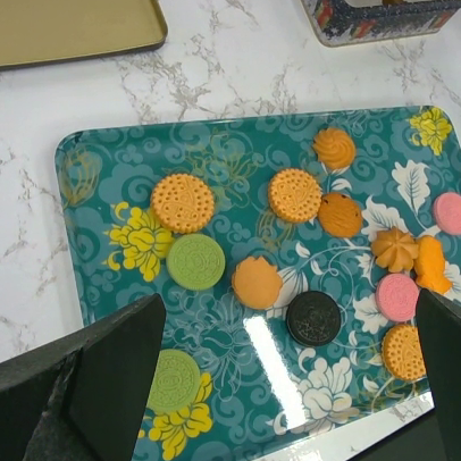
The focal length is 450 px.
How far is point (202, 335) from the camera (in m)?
0.338
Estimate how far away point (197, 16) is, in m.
0.406
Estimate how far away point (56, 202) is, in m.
0.327
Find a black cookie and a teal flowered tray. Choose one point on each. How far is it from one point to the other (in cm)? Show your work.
Black cookie: at (312, 313), depth ≈ 35.9 cm
Teal flowered tray: at (271, 393), depth ≈ 34.7 cm
Offset across the image ≈ 6.9 cm
Depth offset = 35.9 − 34.7 = 1.2 cm
Distance = √(offset across the image² + depth offset²) = √(6.9² + 1.2²) = 7.0 cm
